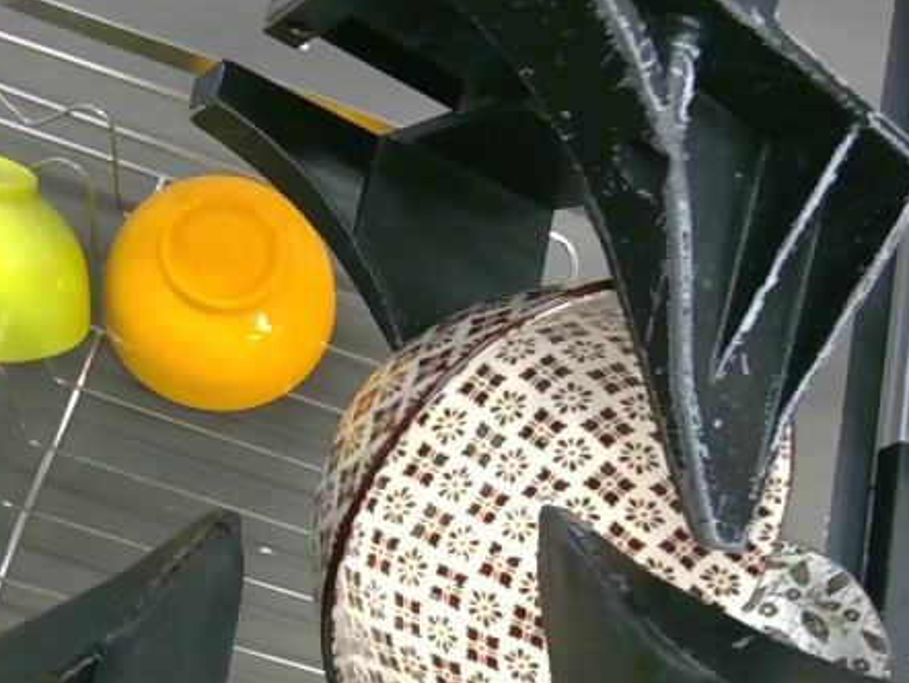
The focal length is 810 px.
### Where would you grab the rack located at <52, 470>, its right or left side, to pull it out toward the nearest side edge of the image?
left

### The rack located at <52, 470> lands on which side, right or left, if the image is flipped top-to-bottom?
left

